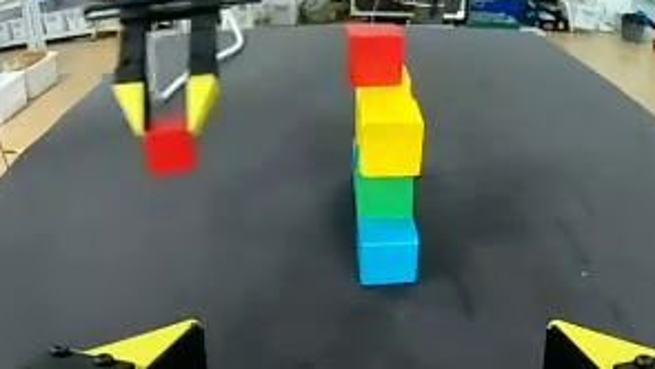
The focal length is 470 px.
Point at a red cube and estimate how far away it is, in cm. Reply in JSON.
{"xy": [374, 45], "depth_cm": 24.9}
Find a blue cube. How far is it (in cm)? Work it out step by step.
Location: (389, 245)
Edges: (388, 218), (388, 283)
Size in the image = 283 - 218 = 65 px
True size ≈ 3.5 cm
Distance from the camera = focal length * true size / size in the image = 470 * 3.5 / 65 = 25.3 cm
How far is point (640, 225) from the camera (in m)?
0.30
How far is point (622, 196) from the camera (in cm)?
33.3
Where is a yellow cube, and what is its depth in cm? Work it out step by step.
Location: (389, 130)
Edges: (356, 126), (422, 126)
Size in the image = 422 - 356 = 66 px
True size ≈ 3.1 cm
Distance from the camera = focal length * true size / size in the image = 470 * 3.1 / 66 = 22.1 cm
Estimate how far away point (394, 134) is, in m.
0.22
